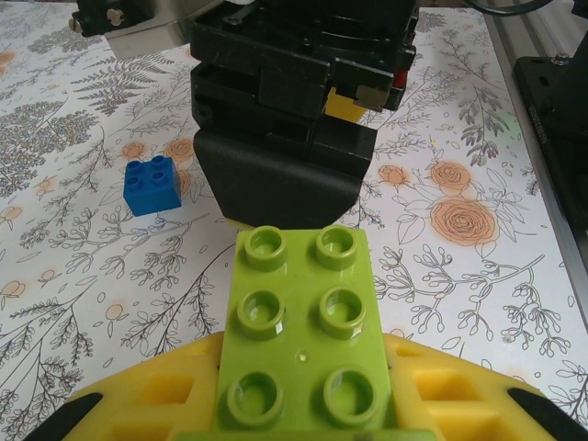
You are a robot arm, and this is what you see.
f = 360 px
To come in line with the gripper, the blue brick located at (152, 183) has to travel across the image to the right.
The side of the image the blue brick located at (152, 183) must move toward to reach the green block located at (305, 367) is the right.
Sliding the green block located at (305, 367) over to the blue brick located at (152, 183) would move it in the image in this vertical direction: up.
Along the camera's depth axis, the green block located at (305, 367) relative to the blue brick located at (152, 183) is closer.
